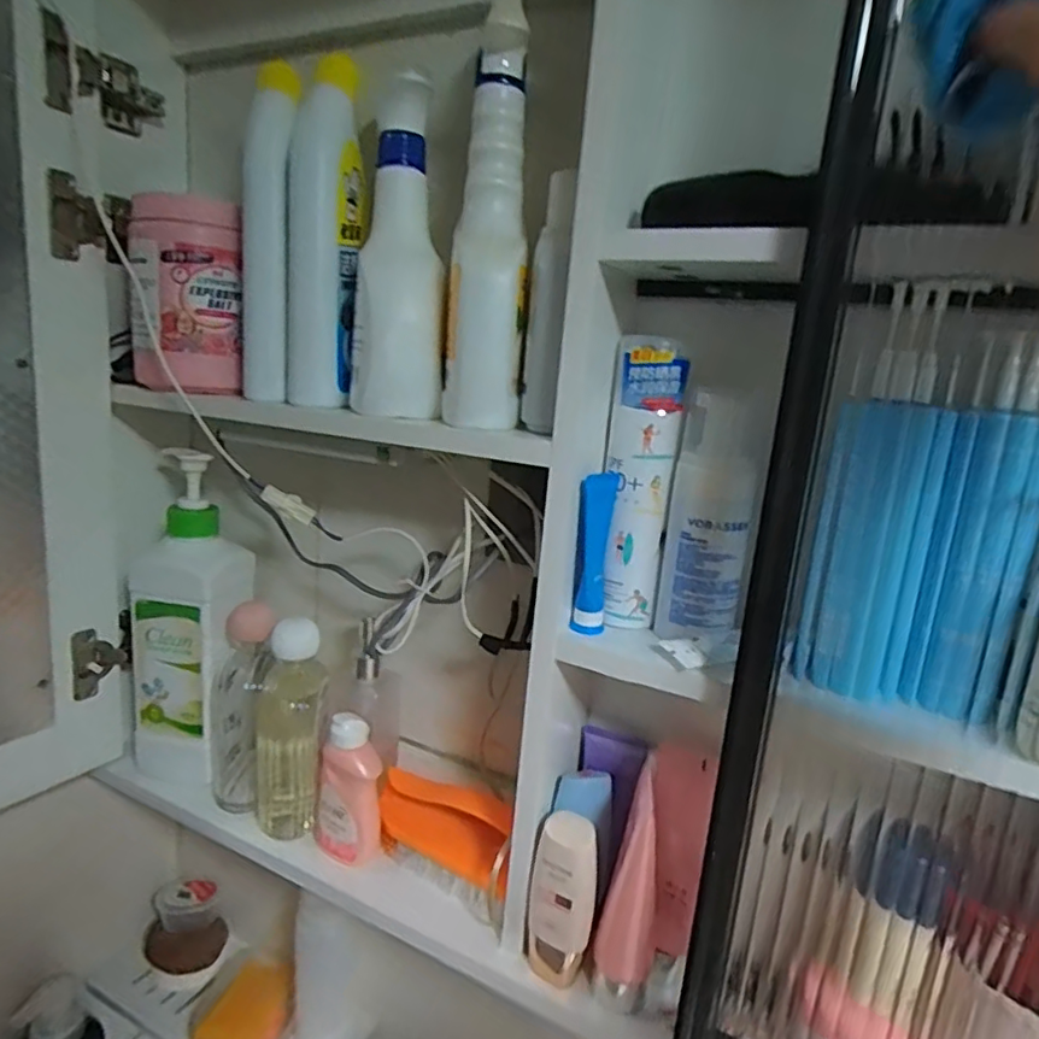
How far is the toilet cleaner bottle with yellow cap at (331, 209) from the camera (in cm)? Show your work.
Opposite edges: (326, 55), (326, 409)
Actual size ≈ 25.5 cm
Apparent size = 409 - 55 = 354 px
Focal length ≈ 690 px
Distance = focal length × actual size / apparent size = 690 × 25.5 / 354 = 49.7 cm
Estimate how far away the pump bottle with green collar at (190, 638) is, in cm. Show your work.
Opposite edges: (212, 457), (141, 770)
Actual size ≈ 28.0 cm
Apparent size = √((212 - 141)² + (770 - 457)²) = 321 px
Distance = focal length × actual size / apparent size = 690 × 28.0 / 321 = 60.2 cm
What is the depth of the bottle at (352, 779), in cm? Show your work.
Opposite edges: (350, 712), (347, 865)
Actual size ≈ 11.8 cm
Apparent size = √((350 - 347)² + (865 - 712)²) = 153 px
Distance = focal length × actual size / apparent size = 690 × 11.8 / 153 = 53.2 cm
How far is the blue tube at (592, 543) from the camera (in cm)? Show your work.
Opposite edges: (602, 472), (582, 634)
Actual size ≈ 9.9 cm
Apparent size = √((602 - 582)² + (634 - 472)²) = 163 px
Distance = focal length × actual size / apparent size = 690 × 9.9 / 163 = 41.9 cm
